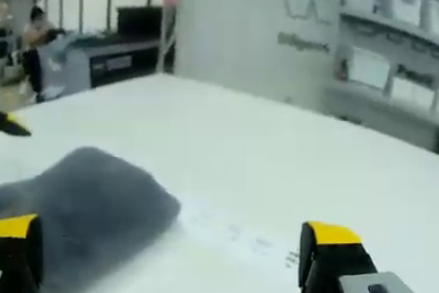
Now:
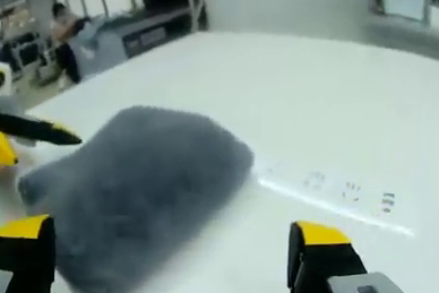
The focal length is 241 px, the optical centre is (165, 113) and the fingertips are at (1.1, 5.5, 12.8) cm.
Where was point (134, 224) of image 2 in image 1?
[82, 245]
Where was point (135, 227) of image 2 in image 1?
[82, 248]
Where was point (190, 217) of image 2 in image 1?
[125, 247]
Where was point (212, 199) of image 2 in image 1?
[143, 236]
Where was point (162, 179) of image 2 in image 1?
[106, 215]
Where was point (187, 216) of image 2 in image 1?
[123, 245]
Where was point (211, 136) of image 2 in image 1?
[150, 186]
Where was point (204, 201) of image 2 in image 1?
[137, 237]
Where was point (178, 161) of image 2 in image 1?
[120, 203]
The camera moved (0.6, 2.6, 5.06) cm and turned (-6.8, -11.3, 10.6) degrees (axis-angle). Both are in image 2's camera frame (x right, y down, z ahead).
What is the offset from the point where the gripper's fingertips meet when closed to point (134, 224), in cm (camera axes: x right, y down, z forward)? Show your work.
In image 1: (82, 245)
Lens distortion: too large to triangulate
Estimated depth ≈ 15.3 cm
Right of the camera ≈ -2.2 cm
Down from the camera ≈ 7.7 cm
Offset = (right, down, depth) − fingertips = (-2.2, 7.7, 15.3) − (1.1, 5.5, 12.8) = (-3.3, 2.2, 2.5) cm
Would closing now pinch that exact spot? no
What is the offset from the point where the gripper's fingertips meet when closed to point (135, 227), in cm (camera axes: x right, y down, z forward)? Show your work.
In image 1: (82, 248)
Lens distortion: too large to triangulate
Estimated depth ≈ 15.1 cm
Right of the camera ≈ -2.1 cm
Down from the camera ≈ 7.8 cm
Offset = (right, down, depth) − fingertips = (-2.1, 7.8, 15.1) − (1.1, 5.5, 12.8) = (-3.2, 2.3, 2.3) cm
Would closing now pinch that exact spot? no
